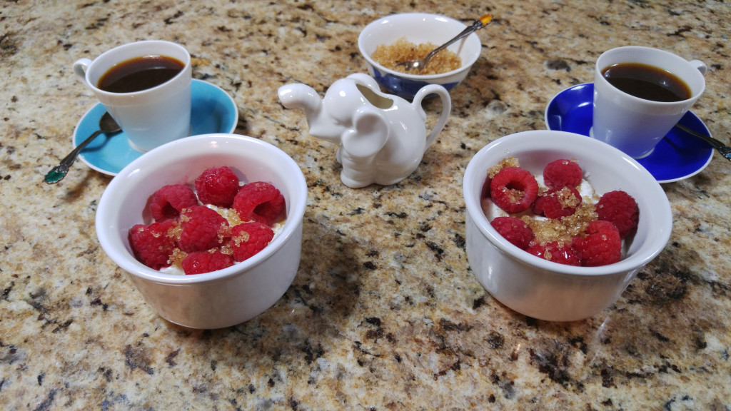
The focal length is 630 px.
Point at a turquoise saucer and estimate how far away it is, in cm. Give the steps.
Position in the image: (118, 145)
Edge pixels: (79, 155), (235, 104)
Size in the image = √((235 − 79)² + (155 − 104)²) = 164 px
True size ≈ 10.1 cm
Depth = focal length × true size ÷ size in the image = 630 × 10.1 ÷ 164 = 38.8 cm
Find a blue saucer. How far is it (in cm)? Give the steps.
Position in the image: (665, 153)
Edge pixels: (548, 103), (707, 163)
Size in the image = √((707 − 548)² + (163 − 103)²) = 170 px
True size ≈ 10.3 cm
Depth = focal length × true size ÷ size in the image = 630 × 10.3 ÷ 170 = 38.2 cm
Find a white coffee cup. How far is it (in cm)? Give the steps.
Position in the image: (149, 103)
Edge pixels: (101, 55), (187, 135)
Size in the image = √((187 − 101)² + (135 − 55)²) = 117 px
True size ≈ 6.8 cm
Depth = focal length × true size ÷ size in the image = 630 × 6.8 ÷ 117 = 36.6 cm
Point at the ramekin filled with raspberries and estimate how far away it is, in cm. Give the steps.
Position in the image: (207, 227)
Edge pixels: (98, 239), (302, 217)
Size in the image = √((302 − 98)² + (239 − 217)²) = 205 px
True size ≈ 9.4 cm
Depth = focal length × true size ÷ size in the image = 630 × 9.4 ÷ 205 = 28.9 cm
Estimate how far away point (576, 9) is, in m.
0.512
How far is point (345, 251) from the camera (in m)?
0.335
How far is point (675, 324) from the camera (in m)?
0.304
